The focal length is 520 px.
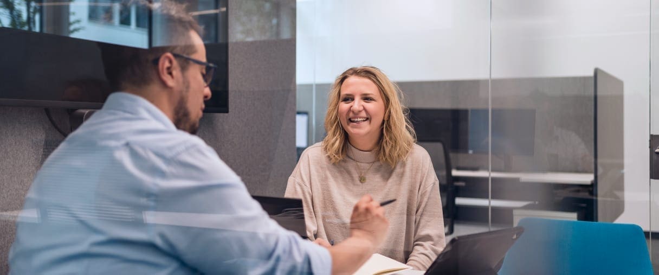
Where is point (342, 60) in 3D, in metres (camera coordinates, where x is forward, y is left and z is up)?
(1.79, -0.04, 0.26)

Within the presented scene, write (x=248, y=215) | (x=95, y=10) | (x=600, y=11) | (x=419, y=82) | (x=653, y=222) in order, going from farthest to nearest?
(x=419, y=82)
(x=600, y=11)
(x=653, y=222)
(x=95, y=10)
(x=248, y=215)

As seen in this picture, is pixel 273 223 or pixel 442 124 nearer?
pixel 273 223

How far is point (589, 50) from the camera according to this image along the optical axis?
2312 millimetres

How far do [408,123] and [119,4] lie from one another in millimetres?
681

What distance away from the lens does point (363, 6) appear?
7.05ft

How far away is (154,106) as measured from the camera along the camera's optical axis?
2.80ft

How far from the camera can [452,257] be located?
2.86ft

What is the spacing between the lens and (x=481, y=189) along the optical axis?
3029 millimetres

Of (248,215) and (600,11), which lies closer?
(248,215)

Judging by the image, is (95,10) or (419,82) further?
(419,82)

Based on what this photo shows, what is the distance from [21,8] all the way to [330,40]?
1104mm

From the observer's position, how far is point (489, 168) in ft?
9.46

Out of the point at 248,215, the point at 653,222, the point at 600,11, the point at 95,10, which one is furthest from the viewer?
the point at 600,11

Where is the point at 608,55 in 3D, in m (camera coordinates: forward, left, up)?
(2.28, -1.21, 0.35)

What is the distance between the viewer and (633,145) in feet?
6.95

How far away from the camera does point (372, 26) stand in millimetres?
2316

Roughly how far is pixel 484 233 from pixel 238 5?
2.27 ft

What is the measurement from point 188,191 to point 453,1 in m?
2.12

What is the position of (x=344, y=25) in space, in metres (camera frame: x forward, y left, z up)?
(2.12, -0.06, 0.45)

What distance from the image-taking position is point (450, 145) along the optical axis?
3.06 m

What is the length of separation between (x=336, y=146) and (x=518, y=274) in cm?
49

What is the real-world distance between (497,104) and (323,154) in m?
2.06
